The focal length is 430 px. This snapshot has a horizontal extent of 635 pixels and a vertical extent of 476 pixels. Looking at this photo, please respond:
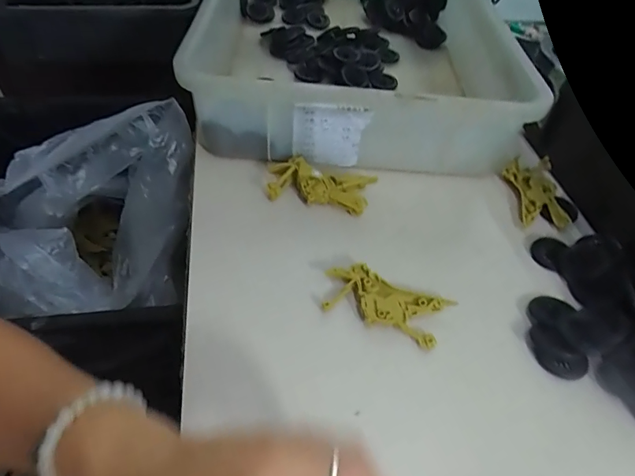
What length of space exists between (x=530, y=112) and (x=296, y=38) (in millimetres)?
377

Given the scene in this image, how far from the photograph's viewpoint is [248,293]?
1.440 feet

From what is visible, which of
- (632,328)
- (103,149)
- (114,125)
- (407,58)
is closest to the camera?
(632,328)

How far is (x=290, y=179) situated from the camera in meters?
0.423

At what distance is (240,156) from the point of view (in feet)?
1.503

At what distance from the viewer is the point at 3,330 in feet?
0.901

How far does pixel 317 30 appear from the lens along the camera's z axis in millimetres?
677

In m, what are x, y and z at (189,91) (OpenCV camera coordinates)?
(-0.120, -0.137, 0.399)

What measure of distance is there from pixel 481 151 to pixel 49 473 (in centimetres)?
42.5

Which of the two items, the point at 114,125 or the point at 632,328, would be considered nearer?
the point at 632,328

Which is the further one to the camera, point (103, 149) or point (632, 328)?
point (103, 149)

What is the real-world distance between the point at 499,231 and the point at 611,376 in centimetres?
15.5

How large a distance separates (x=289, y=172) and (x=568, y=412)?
0.305 metres

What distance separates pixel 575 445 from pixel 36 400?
0.358 metres

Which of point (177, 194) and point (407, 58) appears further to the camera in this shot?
point (407, 58)

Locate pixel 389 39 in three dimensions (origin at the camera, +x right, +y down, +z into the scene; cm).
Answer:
(11.3, -31.0, 66.4)

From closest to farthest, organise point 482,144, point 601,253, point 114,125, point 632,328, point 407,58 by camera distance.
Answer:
point 632,328 < point 601,253 < point 482,144 < point 114,125 < point 407,58

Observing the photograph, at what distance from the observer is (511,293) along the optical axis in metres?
0.375

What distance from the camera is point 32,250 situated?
0.492 metres

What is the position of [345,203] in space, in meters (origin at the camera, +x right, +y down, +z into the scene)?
(0.028, -0.034, 0.415)

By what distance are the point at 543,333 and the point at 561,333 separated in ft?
0.040

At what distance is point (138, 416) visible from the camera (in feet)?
0.730

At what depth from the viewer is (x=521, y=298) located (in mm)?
371
